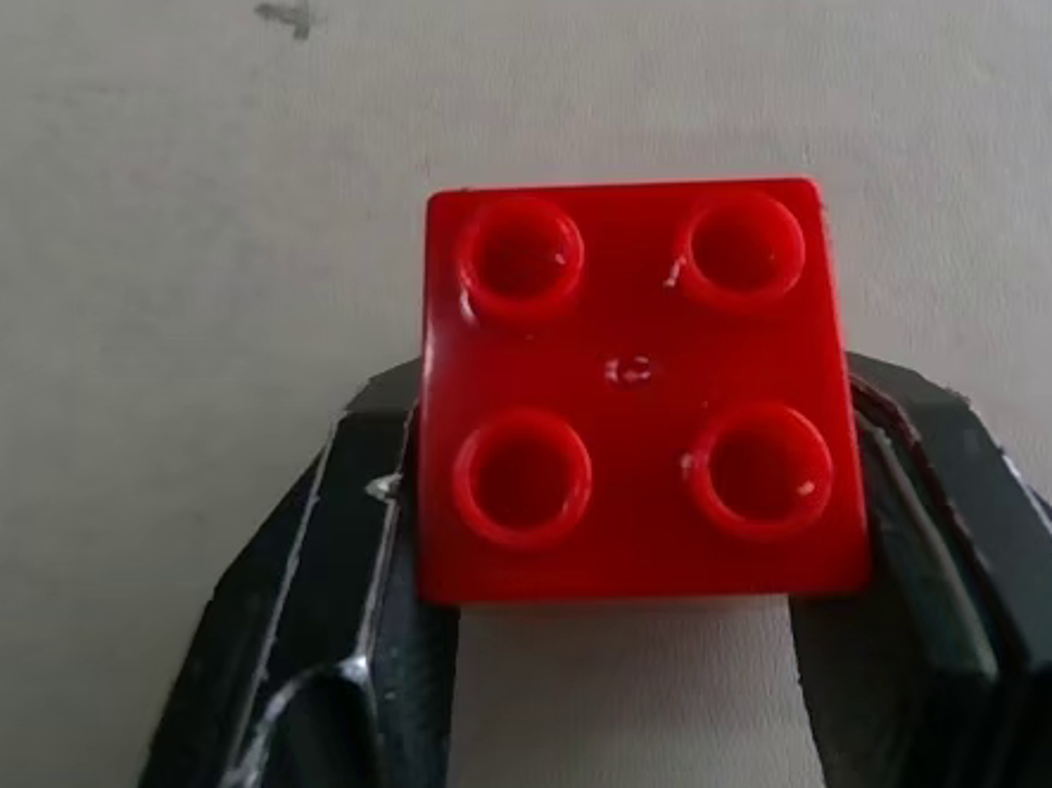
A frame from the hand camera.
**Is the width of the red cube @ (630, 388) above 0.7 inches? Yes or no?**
Yes

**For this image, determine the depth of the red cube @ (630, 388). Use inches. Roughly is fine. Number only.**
3

